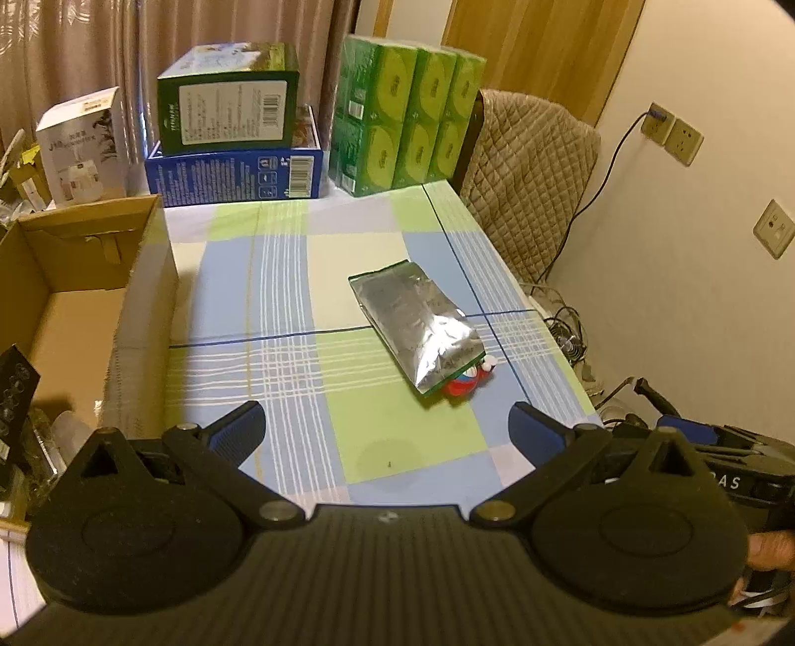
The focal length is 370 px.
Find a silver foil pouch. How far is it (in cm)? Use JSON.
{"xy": [418, 323], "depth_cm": 37.7}
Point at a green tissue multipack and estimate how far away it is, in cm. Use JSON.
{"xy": [403, 115], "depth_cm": 53.2}
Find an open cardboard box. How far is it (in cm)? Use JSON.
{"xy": [75, 298], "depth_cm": 35.3}
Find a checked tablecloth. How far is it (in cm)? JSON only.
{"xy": [278, 308], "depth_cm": 42.2}
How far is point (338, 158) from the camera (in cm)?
58.7
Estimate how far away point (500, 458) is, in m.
0.35
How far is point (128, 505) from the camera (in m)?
0.05
